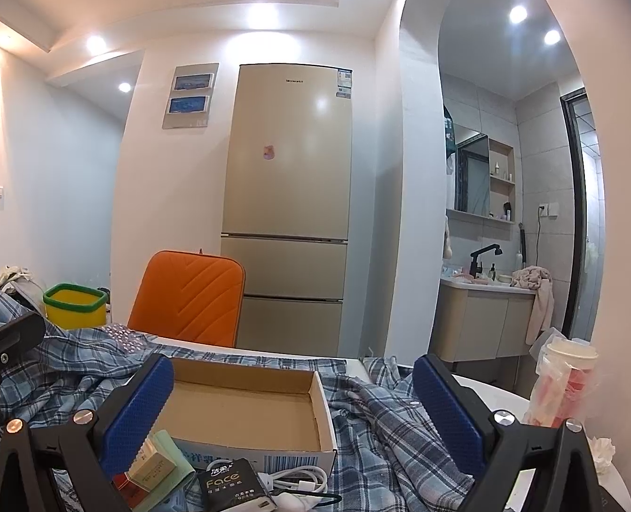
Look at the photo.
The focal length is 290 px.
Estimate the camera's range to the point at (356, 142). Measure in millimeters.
1673
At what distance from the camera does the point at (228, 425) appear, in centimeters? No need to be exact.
29
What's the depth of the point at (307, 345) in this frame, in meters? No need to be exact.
1.19
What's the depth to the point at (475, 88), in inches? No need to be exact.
67
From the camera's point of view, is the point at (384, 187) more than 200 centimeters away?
no
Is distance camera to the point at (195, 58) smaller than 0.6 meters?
no
